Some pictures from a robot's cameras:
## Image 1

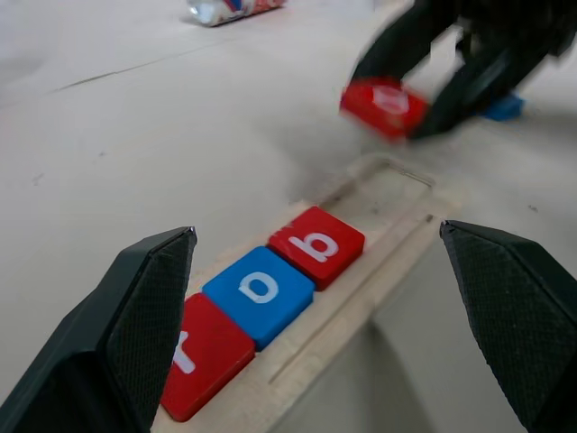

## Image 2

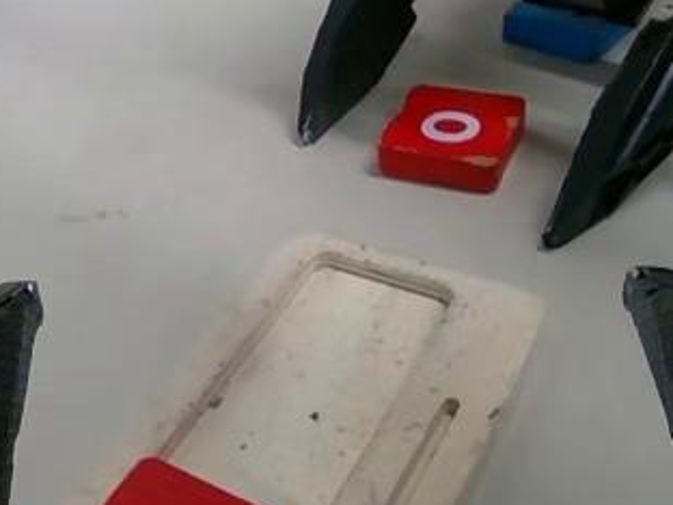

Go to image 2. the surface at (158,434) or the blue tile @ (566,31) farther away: The blue tile @ (566,31).
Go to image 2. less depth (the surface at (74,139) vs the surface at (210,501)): The surface at (210,501).
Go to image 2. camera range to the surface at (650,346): 4.0 inches.
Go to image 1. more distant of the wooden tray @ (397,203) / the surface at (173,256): The wooden tray @ (397,203).
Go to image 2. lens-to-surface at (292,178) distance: 8.7 inches.
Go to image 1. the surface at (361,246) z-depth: 5.8 inches.
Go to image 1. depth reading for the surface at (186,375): 4.2 inches.
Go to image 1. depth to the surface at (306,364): 4.5 inches.
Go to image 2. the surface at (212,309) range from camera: 7.3 inches.
